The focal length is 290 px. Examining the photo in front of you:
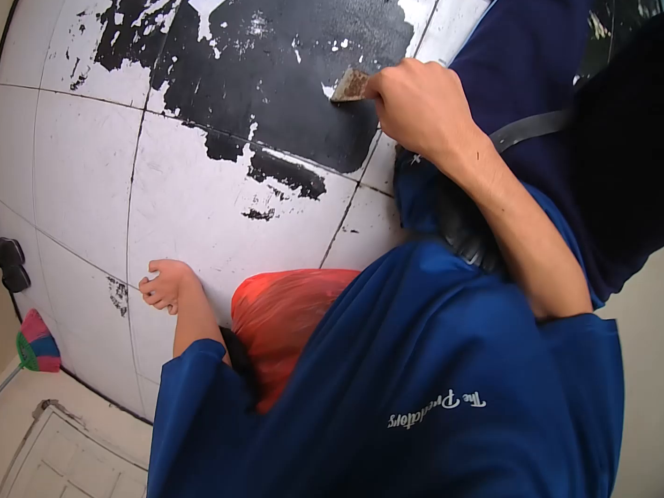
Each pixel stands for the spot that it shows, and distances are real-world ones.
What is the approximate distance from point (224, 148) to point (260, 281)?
9.34 inches

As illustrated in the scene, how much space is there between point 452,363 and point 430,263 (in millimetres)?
109

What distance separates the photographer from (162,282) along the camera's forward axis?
503mm

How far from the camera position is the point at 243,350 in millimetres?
400

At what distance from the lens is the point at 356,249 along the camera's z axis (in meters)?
0.503

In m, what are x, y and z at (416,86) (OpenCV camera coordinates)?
(0.070, -0.130, 0.198)

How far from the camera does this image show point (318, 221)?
480 millimetres

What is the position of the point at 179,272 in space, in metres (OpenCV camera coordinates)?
(-0.286, 0.046, 0.485)

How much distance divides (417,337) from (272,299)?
0.275 metres

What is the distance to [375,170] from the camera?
1.444 feet

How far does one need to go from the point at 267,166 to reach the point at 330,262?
202mm

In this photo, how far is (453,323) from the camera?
208 mm

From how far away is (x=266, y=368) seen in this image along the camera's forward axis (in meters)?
0.359

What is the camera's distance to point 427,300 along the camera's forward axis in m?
0.223

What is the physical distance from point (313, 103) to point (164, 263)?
407 millimetres

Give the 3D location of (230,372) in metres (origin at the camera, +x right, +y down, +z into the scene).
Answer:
(-0.118, 0.147, 0.301)

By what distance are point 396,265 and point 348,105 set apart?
10.19 inches

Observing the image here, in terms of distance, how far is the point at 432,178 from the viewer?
0.980 feet
